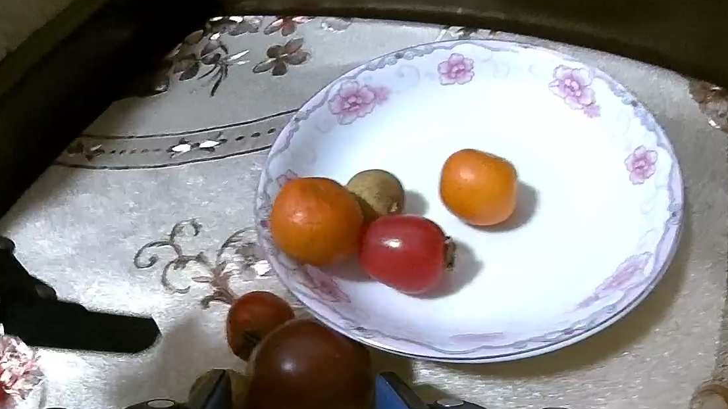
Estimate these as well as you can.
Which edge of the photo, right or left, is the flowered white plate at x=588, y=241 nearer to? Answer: right
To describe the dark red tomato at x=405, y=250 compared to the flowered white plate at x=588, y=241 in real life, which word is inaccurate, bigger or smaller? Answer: bigger
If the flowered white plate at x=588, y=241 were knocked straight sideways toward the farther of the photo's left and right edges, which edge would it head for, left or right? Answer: left
